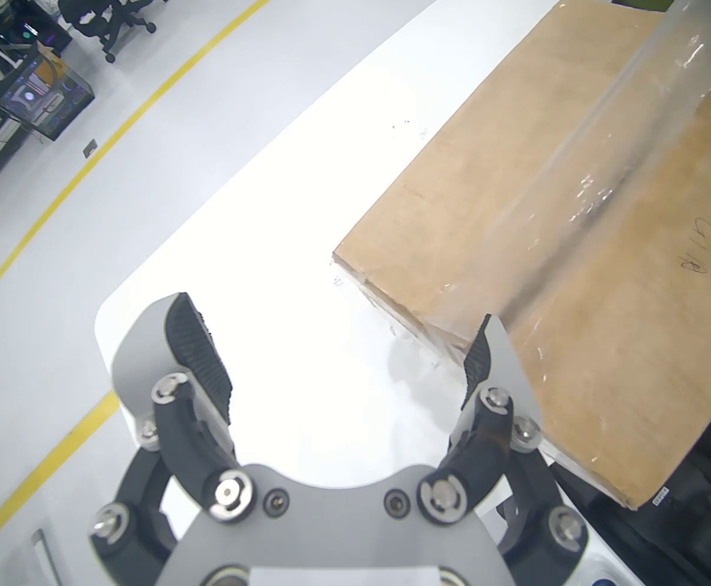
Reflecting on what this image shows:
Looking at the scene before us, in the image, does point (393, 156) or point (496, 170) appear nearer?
point (496, 170)

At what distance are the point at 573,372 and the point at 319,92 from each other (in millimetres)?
1551

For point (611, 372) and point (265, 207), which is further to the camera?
point (265, 207)

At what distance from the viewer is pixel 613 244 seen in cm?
17.4

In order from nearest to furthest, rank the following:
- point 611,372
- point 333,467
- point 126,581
point 126,581 < point 611,372 < point 333,467

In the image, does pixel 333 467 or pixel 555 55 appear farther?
pixel 333 467

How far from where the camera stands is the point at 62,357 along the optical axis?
4.182 ft

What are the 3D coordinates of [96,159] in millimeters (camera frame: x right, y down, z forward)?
(-1612, -840, 1612)

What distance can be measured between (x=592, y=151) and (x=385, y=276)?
164mm

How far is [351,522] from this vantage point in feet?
0.175

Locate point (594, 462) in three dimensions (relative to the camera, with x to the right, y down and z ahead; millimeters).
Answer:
(129, 91, 146)

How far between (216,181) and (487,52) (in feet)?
4.123

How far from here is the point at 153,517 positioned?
63 mm

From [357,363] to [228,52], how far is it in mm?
2055

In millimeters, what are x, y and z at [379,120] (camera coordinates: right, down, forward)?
(37, -267, 444)

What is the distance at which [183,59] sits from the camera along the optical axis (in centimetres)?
166.2

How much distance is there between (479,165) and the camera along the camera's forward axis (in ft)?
0.685

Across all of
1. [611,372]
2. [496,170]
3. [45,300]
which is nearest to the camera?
[611,372]

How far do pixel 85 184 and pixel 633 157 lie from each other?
93.33 inches

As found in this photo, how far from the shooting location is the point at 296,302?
0.398 meters

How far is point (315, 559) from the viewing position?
0.048m

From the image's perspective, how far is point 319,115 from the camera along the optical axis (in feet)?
1.554

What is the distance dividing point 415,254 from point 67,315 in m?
1.933
